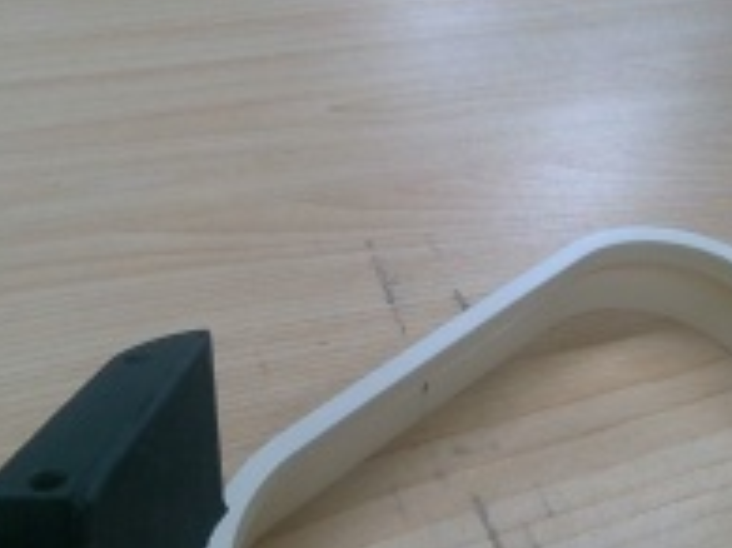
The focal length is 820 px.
[request] Depth check: is the spot at pixel [459, 320] in front of the spot at pixel [670, 174] from the camera's point of view? Yes or no?
[reply] yes
[request] Order the spot at pixel [268, 163] and the spot at pixel [373, 365] by distance to the camera: which is closest?
[reply] spot at pixel [373, 365]
[request] Tell me how far into the scene the spot at pixel [347, 16] sits, measured from the camera. (Unit: millimetres) Leave out the unit.
[reply] 389
[request] At what distance from the camera does the spot at pixel [200, 448] appear? (Unit: millimetres) Leave out the unit.
[reply] 92
[request] depth from camera for the spot at pixel [279, 377]
(Unit: millimetres) Leave out the unit.
[reply] 228
[request] What's the distance between the spot at pixel [347, 16] and the spot at pixel [373, 365]? (Unit: millimetres) Leave out the unit.
[reply] 214
[request] how far is the spot at pixel [279, 377] from the spot at pixel [670, 174] in real life
(Unit: millimetres) Leave out the unit.
[reply] 174
